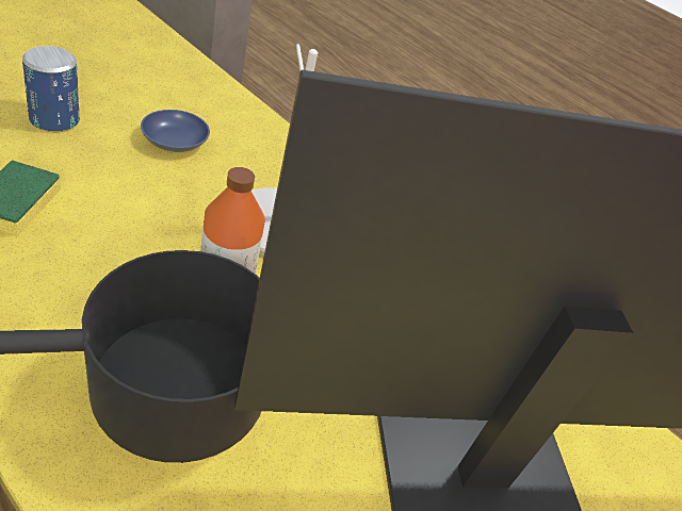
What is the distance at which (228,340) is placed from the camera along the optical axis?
0.801 metres

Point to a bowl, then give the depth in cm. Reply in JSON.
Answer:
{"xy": [175, 130], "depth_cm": 109.0}

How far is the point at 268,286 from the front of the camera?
1.670ft

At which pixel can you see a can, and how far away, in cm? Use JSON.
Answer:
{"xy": [51, 88], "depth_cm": 96.8}

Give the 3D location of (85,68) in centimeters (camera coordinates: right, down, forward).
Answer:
(-45.4, -33.3, 117.2)

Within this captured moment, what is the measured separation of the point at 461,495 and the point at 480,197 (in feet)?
1.276

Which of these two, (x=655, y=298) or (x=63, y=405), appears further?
(x=63, y=405)

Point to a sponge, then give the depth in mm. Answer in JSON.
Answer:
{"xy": [23, 194], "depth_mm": 870}

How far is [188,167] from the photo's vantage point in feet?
3.387

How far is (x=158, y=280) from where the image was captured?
0.752 meters

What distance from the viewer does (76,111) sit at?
1025mm

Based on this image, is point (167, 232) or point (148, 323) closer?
point (148, 323)

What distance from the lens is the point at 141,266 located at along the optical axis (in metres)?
0.723

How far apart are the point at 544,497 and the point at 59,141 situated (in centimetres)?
84.1

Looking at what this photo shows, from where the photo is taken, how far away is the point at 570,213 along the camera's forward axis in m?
0.485

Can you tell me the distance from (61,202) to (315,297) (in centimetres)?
54.8

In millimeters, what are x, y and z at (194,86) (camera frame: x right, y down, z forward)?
(-269, -310, 1208)

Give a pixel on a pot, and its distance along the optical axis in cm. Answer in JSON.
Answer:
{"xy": [162, 351], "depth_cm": 76.7}

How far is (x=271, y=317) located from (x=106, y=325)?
27.9cm

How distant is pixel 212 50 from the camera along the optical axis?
1993 mm

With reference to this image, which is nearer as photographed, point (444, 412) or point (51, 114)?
point (444, 412)
